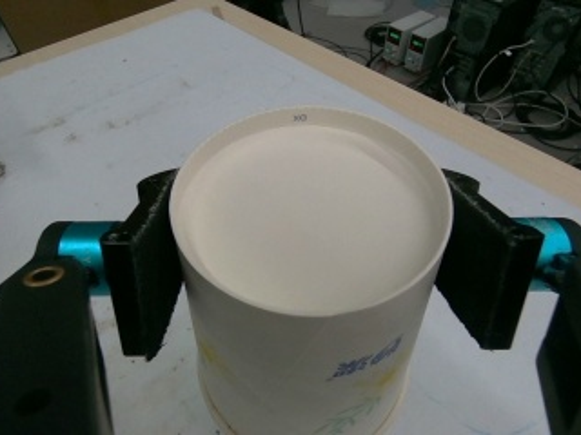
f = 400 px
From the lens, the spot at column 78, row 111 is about 40.9 centimeters away.
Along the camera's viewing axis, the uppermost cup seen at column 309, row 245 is 8.3 centimeters out.
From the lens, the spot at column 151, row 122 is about 39.6 centimeters away.
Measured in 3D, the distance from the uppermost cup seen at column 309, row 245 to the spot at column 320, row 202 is 1.2 centimeters.
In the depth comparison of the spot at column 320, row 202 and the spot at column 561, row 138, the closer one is the spot at column 320, row 202.
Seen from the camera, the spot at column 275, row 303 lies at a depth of 7.4 centimeters.
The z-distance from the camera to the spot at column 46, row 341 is 5.3 centimeters.
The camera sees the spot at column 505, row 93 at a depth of 154.1 centimeters.
